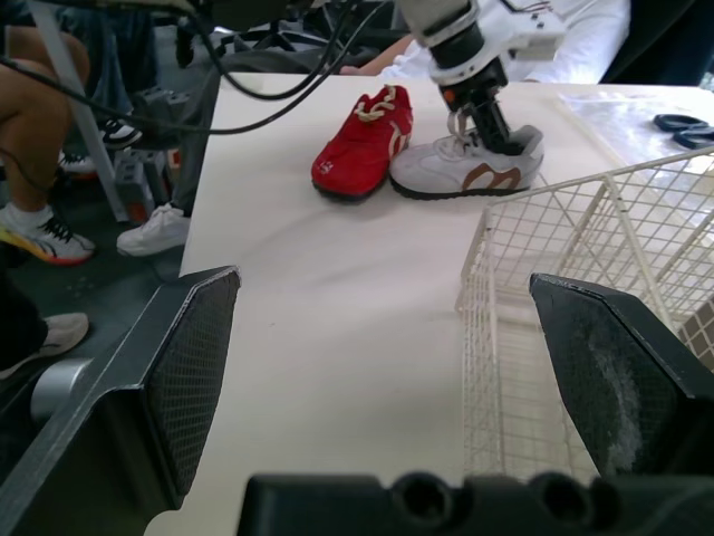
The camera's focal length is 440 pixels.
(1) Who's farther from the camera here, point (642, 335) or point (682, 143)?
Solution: point (682, 143)
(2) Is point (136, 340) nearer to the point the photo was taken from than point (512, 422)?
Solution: yes
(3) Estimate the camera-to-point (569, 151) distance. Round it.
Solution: about 52cm
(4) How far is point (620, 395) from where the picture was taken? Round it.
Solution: about 7cm
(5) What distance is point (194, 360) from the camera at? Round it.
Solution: about 7cm
